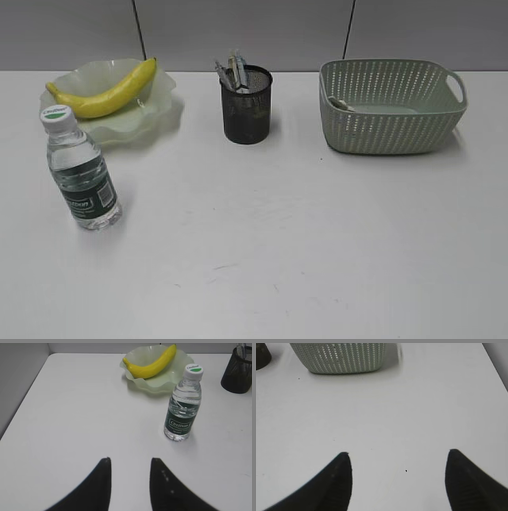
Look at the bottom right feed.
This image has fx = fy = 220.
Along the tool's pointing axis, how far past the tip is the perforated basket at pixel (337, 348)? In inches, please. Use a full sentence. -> Measured along the approach axis, the fingertips are short of the perforated basket at pixel (337, 348) by 14.2 inches.
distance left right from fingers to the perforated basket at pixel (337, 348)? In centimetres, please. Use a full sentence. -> Lining my fingers up with the perforated basket at pixel (337, 348) takes a sideways move of 11.4 centimetres left.
